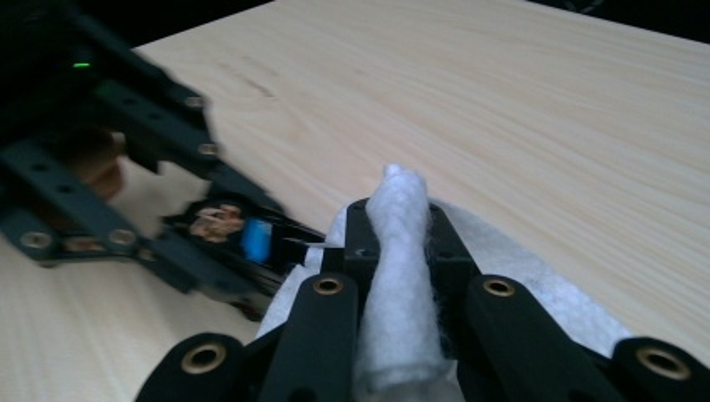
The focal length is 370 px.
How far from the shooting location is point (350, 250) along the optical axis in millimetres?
80

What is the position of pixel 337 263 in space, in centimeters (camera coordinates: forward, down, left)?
(8.6, 1.5, 0.4)

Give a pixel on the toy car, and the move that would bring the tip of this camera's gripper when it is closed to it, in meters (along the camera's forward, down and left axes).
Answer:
(243, 243), offset (0.019, 0.009, 0.049)

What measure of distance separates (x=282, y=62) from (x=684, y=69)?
358 millimetres

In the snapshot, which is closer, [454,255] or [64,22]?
[454,255]

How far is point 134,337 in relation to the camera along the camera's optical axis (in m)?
0.17

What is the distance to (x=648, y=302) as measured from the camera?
17.0cm

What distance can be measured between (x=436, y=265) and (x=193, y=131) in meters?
0.12

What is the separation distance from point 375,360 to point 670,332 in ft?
0.55

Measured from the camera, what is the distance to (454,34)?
1.256 feet

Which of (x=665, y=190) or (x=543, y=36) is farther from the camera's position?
(x=543, y=36)

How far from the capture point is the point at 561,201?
8.50 inches

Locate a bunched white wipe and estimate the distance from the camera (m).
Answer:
(399, 277), 0.076 m

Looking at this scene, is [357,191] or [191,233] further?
[357,191]

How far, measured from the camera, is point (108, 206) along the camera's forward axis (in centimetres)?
12.7

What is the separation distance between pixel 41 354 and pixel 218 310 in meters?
0.08

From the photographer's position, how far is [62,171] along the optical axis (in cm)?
12.7

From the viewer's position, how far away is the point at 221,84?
1.096 feet

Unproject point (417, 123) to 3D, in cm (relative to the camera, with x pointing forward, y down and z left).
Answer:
(27.6, -5.9, -4.8)
